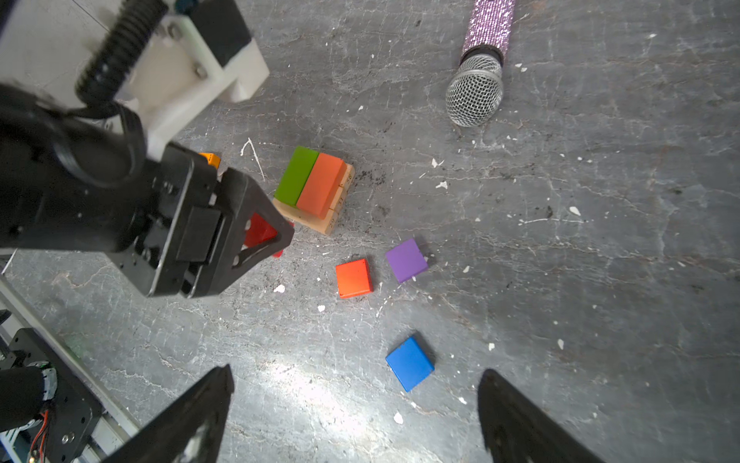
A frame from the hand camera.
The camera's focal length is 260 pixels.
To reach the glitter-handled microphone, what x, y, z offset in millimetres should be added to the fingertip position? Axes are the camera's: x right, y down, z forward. (107, -166, 130)
